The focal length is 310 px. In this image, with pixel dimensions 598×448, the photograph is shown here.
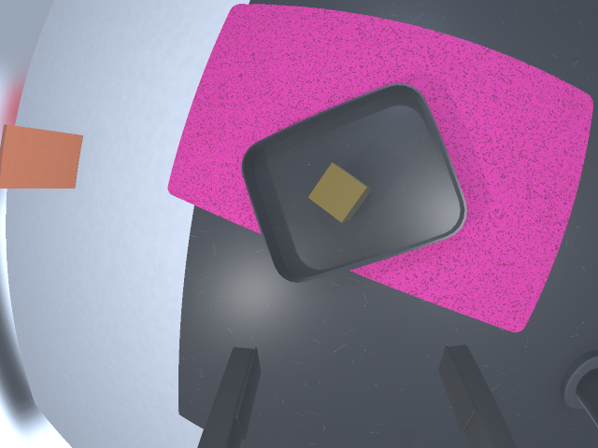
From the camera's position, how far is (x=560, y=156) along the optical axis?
0.267 metres

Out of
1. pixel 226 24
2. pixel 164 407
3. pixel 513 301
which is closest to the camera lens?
pixel 513 301

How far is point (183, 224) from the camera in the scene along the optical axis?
160.2cm

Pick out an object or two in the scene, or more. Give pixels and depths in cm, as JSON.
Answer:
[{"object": "block", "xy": [339, 193], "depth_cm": 31.7}, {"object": "tray", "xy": [375, 153], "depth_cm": 34.5}]

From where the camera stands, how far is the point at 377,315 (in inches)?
14.18

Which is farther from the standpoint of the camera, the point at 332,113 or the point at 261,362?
the point at 261,362

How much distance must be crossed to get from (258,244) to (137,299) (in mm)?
1777

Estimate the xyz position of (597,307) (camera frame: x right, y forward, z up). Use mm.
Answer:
(386, 253, -111)

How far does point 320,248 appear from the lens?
0.376 m

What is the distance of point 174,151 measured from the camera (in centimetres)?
160.0

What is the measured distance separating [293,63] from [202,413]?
1.975 feet

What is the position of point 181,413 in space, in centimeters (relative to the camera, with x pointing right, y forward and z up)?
(-24.0, 50.1, -37.3)

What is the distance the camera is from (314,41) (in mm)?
364

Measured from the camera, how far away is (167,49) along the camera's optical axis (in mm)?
1604

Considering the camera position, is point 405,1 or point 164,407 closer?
point 405,1

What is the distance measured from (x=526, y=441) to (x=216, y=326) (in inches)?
20.48

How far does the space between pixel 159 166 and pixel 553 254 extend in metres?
1.807

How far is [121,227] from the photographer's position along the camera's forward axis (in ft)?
5.908
